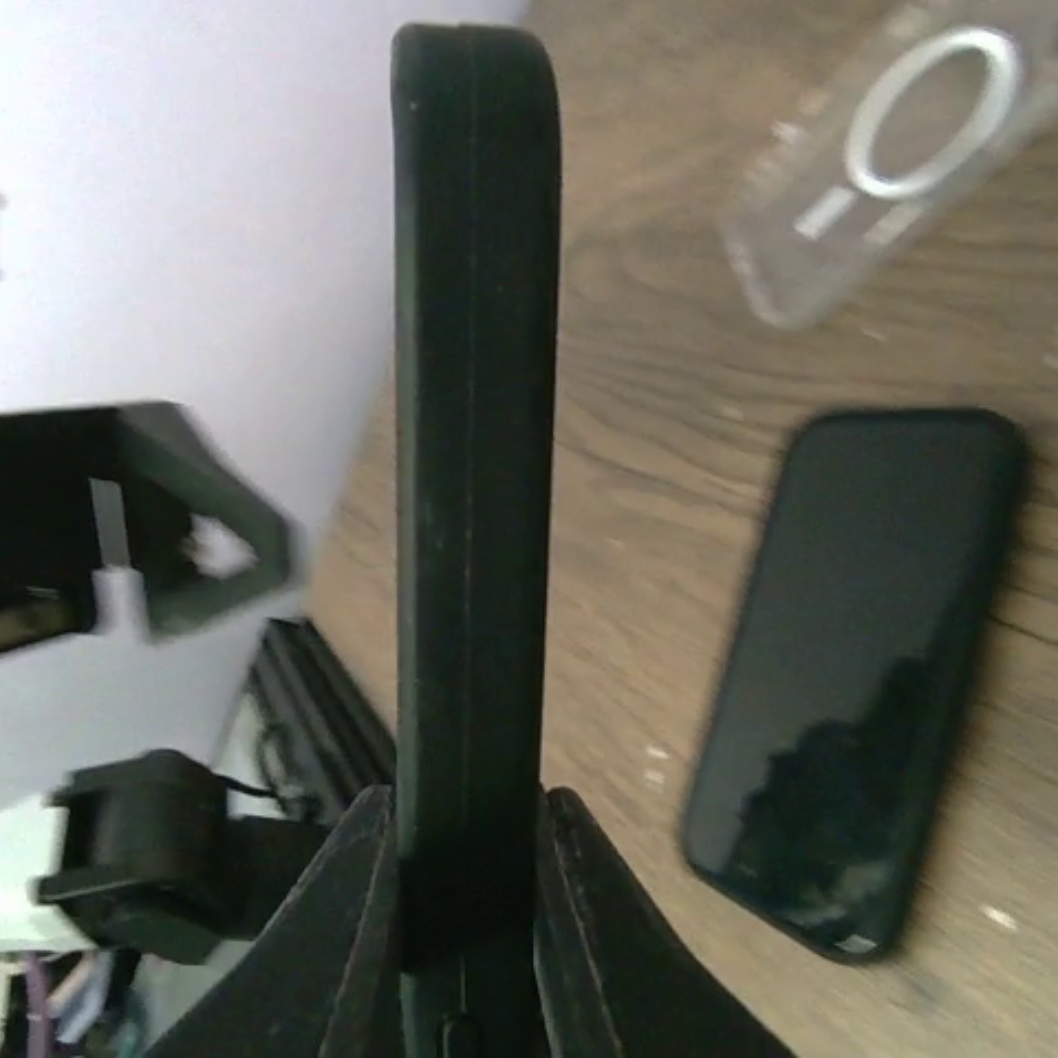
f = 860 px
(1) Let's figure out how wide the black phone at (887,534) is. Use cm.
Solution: The black phone at (887,534) has a width of 7.2 cm.
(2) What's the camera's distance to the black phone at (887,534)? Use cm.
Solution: The black phone at (887,534) appears at a camera distance of 24.0 cm.
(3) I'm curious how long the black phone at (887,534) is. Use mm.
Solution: In real life, the black phone at (887,534) is about 149 mm long.
